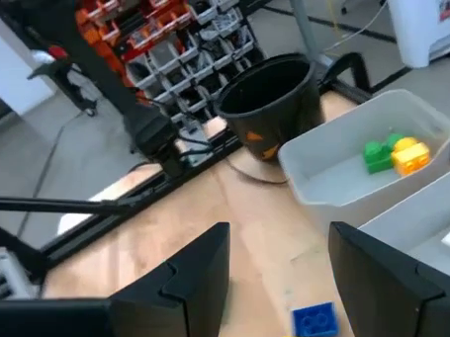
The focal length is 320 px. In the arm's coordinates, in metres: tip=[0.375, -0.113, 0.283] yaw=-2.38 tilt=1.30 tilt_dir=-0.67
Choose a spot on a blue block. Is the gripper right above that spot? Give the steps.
Blue block: pixel (315, 325)
Going straight down, the gripper lands: below the picture
Error right in the picture ≈ -0.059 m
Error up in the picture ≈ 0.098 m
Picture right, in the arm's axes = (cos(yaw), sin(yaw)) = (cos(-2.38), sin(-2.38)) = (-0.724, -0.690)
Picture up, in the arm's axes = (-sin(yaw), cos(yaw)) = (0.690, -0.724)
Move = error right * picture right + error up * picture up = -0.059 * (-0.724, -0.690) + 0.098 * (0.690, -0.724) = (0.110, -0.030) m
New position = tip + move = (0.375, -0.113) + (0.110, -0.030) = (0.485, -0.143) m
Distance to move = sqrt(0.110^2 + (-0.030)^2) = 0.114 m
Lined up (within 0.02 m)? 0.114 >= 0.02, so no
